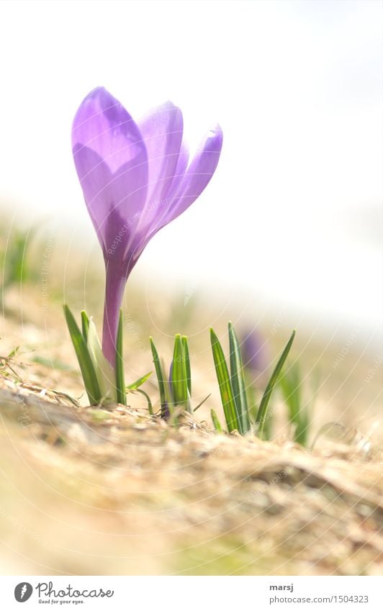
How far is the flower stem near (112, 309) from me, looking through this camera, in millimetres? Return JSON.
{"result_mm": 281}
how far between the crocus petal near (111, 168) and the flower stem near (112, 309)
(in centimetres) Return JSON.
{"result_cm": 4.0}
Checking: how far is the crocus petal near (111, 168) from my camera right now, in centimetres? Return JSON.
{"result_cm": 26.9}
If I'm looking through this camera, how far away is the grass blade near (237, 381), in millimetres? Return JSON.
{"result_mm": 292}
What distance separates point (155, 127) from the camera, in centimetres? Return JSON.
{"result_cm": 27.1}
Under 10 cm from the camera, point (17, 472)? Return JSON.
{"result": false}
